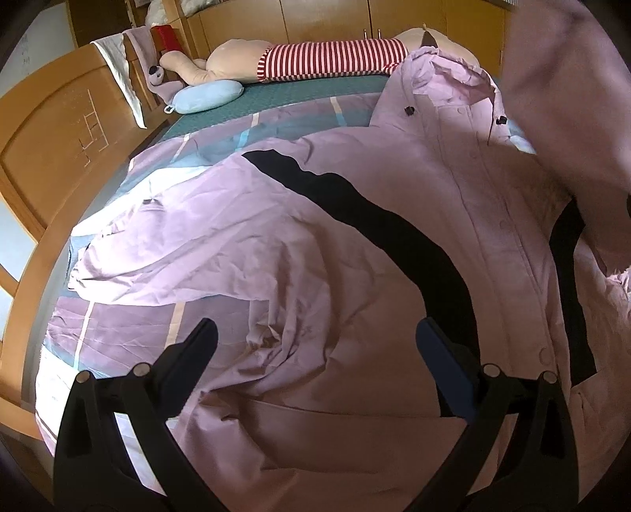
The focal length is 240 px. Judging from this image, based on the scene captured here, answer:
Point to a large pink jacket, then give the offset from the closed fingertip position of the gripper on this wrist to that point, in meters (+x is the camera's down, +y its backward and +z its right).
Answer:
(355, 244), offset (-0.041, -0.095, 0.037)

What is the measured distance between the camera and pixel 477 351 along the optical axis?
143 millimetres

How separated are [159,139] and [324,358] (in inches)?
34.75

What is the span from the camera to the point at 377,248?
0.221 m

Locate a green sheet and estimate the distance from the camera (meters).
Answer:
(300, 99), 0.589 meters

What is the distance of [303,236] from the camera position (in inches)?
8.35

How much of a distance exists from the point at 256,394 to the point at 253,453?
41 mm

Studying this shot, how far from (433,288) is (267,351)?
14.0 cm

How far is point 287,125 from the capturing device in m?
0.461

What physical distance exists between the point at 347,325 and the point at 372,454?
0.307 feet

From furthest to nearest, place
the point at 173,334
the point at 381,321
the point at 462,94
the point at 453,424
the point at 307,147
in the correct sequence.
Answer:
the point at 462,94 → the point at 307,147 → the point at 173,334 → the point at 381,321 → the point at 453,424

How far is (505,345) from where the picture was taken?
0.139m

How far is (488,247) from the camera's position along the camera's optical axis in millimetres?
200

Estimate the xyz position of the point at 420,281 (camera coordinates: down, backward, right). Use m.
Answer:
(0.025, -0.191, 0.088)

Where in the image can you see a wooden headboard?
(43, 158)

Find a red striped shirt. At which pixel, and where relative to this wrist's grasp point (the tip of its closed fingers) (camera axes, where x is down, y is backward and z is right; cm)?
(335, 59), offset (-70.6, -51.7, 6.7)

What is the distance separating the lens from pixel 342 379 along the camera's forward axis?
136mm

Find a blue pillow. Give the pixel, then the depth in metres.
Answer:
(207,97), 0.635 metres

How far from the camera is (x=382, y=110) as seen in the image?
346 millimetres

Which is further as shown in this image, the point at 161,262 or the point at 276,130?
the point at 276,130

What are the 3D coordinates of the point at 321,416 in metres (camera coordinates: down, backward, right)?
(0.096, -0.117, 0.003)

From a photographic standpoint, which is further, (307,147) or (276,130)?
(276,130)
